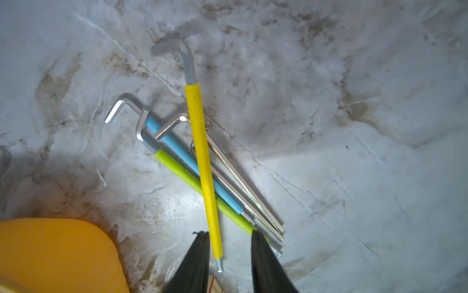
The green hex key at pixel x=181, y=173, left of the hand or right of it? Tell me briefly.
I'd say left.
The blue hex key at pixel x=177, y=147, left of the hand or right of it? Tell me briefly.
I'd say left.
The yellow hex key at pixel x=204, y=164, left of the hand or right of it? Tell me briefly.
I'd say left.
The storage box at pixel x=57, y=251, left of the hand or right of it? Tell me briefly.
I'd say left.
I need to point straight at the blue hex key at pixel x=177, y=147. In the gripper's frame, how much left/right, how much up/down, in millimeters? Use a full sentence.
The gripper should go 43 mm to the left and 29 mm up.
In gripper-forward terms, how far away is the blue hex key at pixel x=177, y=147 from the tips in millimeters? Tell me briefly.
52 mm more.
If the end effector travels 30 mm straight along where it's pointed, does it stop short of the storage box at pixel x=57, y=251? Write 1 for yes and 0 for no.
0
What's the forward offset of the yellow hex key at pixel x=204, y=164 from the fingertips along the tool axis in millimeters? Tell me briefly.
About 37 mm along the axis.
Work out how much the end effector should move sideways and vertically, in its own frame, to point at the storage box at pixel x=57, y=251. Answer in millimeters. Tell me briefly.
It's 132 mm to the left and 35 mm down.
